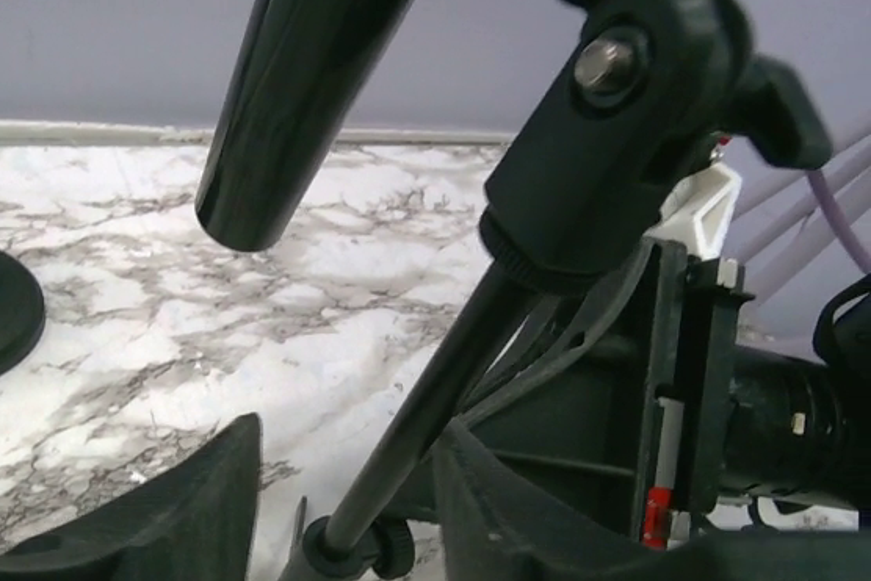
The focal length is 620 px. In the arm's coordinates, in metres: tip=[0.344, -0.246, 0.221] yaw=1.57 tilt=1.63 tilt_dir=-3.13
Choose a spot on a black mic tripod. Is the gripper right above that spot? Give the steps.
Black mic tripod: pixel (663, 75)
Where the gripper would land: (285, 555)
Offset right in the image ≈ 0.017 m
Offset up in the image ≈ -0.004 m
Image right, in the arm's axes = (cos(yaw), sin(yaw)) = (cos(1.57), sin(1.57)) = (0.001, 1.000)
Image up, in the arm's axes = (-sin(yaw), cos(yaw)) = (-1.000, 0.001)
Move = offset right * image right + offset up * image up = 0.017 * (0.001, 1.000) + (-0.004) * (-1.000, 0.001) = (0.004, 0.017) m
New position = tip + move = (0.344, -0.246) + (0.004, 0.017) = (0.348, -0.229) m
Distance to move = sqrt(0.004^2 + 0.017^2) = 0.017 m
Lined up (within 0.02 m)? 0.017 < 0.02, so yes
